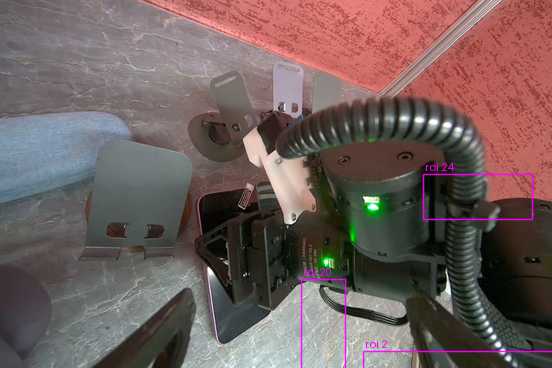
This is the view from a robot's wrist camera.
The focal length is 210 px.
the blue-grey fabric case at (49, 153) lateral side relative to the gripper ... left
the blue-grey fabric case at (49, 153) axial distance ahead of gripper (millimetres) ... 122
